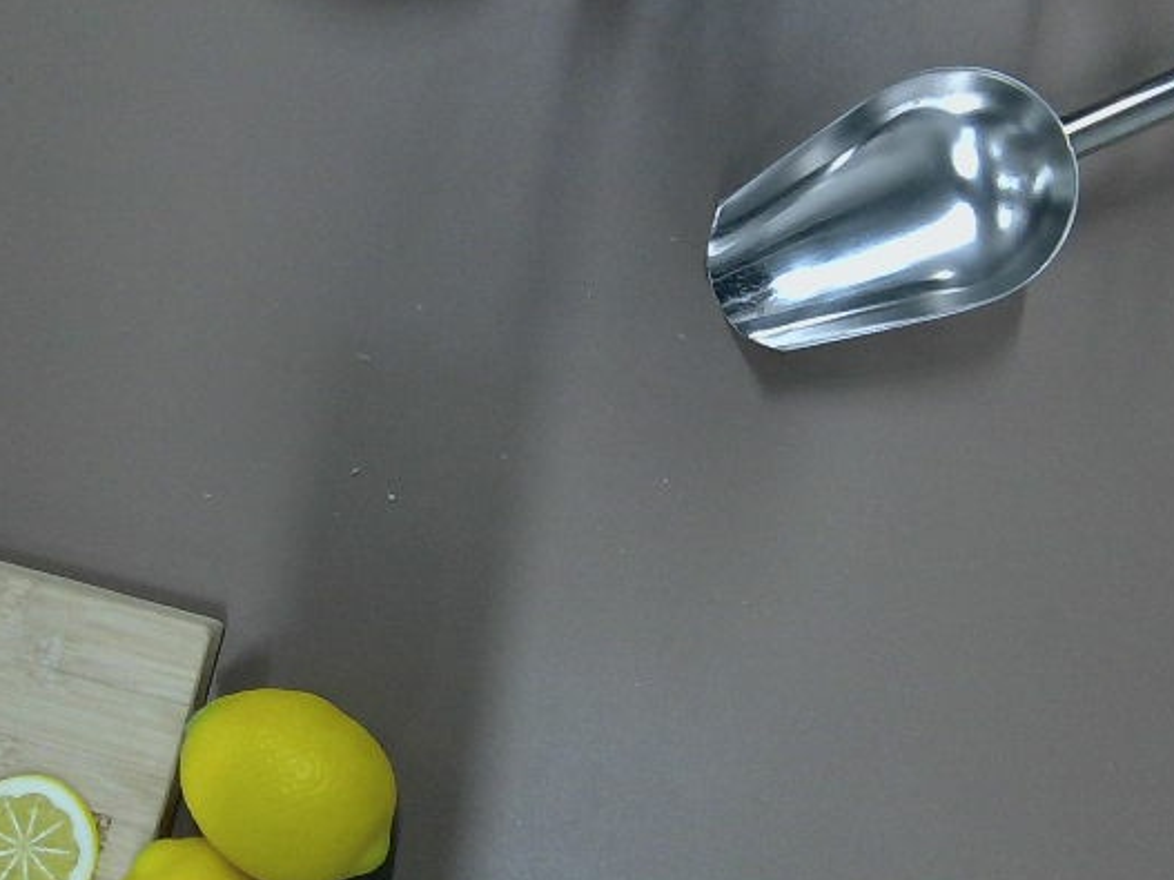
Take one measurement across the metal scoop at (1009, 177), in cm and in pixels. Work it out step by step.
Actual size ≈ 8.6 cm
Opposite edges: (956, 69), (1050, 259)
Size in pixels = √((1050 - 956)² + (259 - 69)²) = 212 px
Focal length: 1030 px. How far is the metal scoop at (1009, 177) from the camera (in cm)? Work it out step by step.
Distance from the camera = focal length × actual size / size in pixels = 1030 × 8.6 / 212 = 41.8 cm
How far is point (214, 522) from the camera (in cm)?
44.4
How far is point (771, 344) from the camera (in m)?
0.43
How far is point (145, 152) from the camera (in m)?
0.46
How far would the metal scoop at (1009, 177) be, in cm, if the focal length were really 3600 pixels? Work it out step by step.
Distance from the camera = focal length × actual size / size in pixels = 3600 × 8.6 / 212 = 146.0 cm
